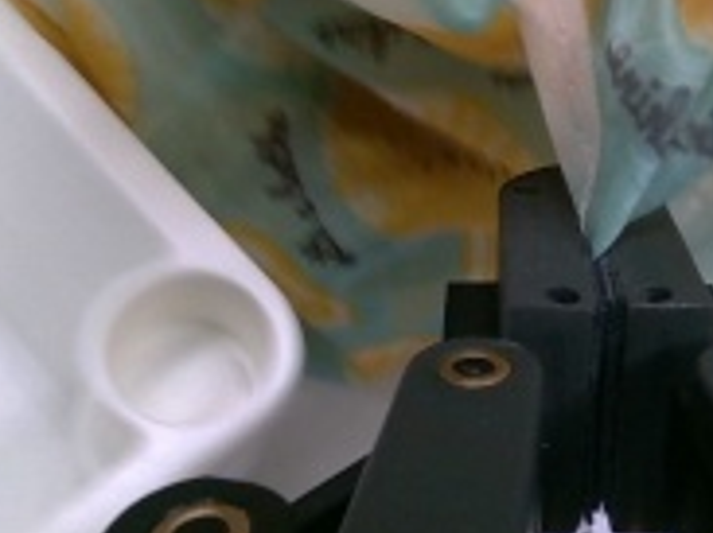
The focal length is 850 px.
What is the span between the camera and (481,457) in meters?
0.064

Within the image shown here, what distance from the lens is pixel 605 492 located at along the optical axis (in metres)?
0.087

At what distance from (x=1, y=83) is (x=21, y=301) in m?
0.052

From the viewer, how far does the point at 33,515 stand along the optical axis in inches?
5.91

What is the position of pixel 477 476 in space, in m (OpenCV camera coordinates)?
(0.009, 0.015, 0.062)

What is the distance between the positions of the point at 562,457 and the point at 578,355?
0.42 inches

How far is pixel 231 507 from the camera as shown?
0.214 ft

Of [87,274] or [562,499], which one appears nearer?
[562,499]

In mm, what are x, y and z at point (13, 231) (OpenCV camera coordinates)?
(-45, -5, 124)

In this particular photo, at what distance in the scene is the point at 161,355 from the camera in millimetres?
86

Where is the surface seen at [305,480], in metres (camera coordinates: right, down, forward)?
(-0.008, 0.040, 0.163)

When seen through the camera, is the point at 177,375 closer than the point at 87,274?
Yes

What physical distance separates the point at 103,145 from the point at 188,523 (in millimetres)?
44

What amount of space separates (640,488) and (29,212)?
8.1 centimetres

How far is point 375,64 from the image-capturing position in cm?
11.9

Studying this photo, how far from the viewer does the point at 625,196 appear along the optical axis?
94mm

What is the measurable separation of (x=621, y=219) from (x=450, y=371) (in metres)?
0.033

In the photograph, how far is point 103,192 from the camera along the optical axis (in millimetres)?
94

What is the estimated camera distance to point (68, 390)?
6.17 inches
